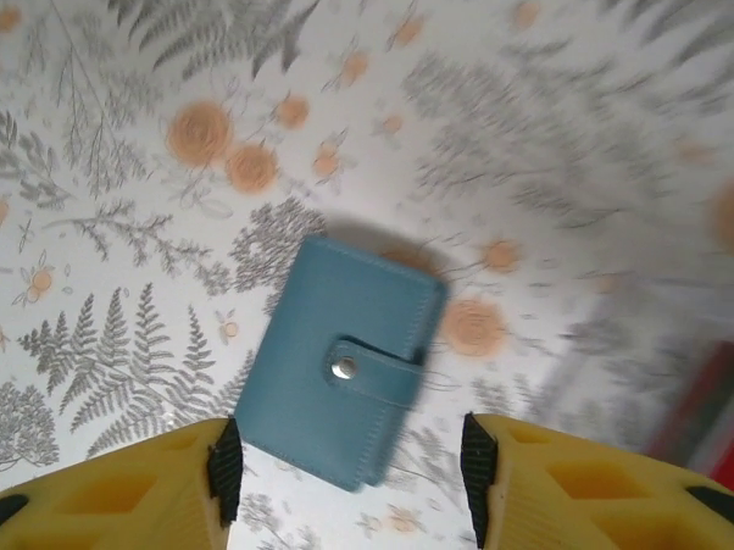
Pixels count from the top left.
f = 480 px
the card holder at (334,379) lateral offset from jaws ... Left: 6 mm.
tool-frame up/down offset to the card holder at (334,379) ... Down: 72 mm.
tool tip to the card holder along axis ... 105 mm.
